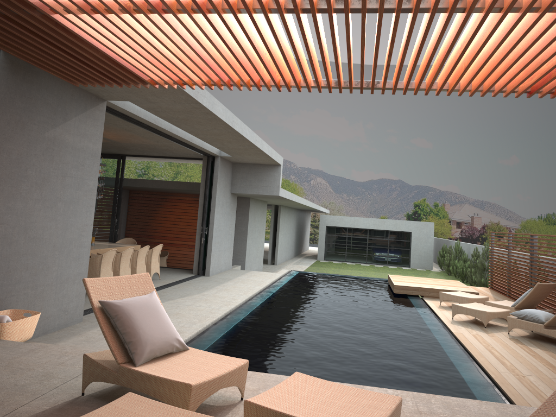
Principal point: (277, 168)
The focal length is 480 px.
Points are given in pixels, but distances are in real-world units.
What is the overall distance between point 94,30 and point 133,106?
14.3 feet

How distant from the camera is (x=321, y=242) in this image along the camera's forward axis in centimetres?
2945

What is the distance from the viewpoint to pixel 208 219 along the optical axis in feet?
43.4

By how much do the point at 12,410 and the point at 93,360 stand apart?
556 millimetres

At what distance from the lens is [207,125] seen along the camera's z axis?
28.8ft

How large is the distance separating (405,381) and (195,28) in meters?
4.30

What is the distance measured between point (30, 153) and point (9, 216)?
78 centimetres

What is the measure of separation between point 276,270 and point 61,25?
1823 cm

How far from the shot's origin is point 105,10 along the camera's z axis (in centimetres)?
353

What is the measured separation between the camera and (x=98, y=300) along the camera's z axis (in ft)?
11.7

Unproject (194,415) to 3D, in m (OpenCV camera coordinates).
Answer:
(-0.46, 1.35, 2.62)

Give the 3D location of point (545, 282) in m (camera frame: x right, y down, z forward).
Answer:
(5.82, 2.49, 10.45)

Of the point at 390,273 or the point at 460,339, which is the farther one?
the point at 390,273

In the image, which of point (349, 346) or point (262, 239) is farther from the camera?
point (262, 239)

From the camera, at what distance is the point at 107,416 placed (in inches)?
100

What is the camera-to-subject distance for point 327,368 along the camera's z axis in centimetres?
555

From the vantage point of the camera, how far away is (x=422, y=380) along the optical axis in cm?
538

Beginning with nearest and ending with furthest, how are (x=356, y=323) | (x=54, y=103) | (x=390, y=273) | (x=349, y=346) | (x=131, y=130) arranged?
(x=54, y=103), (x=349, y=346), (x=356, y=323), (x=131, y=130), (x=390, y=273)

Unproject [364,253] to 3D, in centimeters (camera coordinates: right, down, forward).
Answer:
(522, 516, 2912)

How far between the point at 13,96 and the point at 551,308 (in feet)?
35.1

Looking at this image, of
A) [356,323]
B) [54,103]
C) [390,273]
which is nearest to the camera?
[54,103]

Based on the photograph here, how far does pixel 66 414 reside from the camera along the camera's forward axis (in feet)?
10.4

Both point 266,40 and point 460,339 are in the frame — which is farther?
point 460,339
